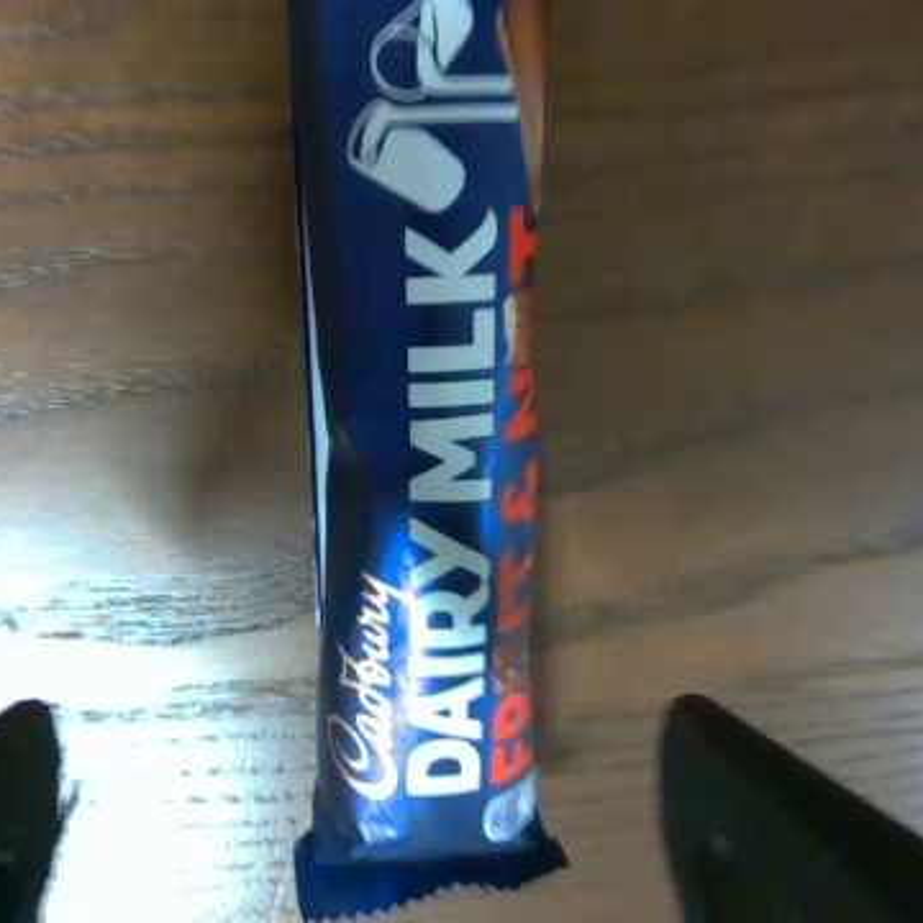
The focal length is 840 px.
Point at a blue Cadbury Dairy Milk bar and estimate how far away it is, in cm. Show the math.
Location: (419, 462)
Edges: (315, 460), (538, 458)
Apparent size = √((538 − 315)² + (460 − 458)²) = 223 px
True size ≈ 2.6 cm
Depth = focal length × true size ÷ apparent size = 840 × 2.6 ÷ 223 = 9.8 cm
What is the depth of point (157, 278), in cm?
11.1
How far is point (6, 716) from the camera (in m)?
0.09
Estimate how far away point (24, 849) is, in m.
0.09
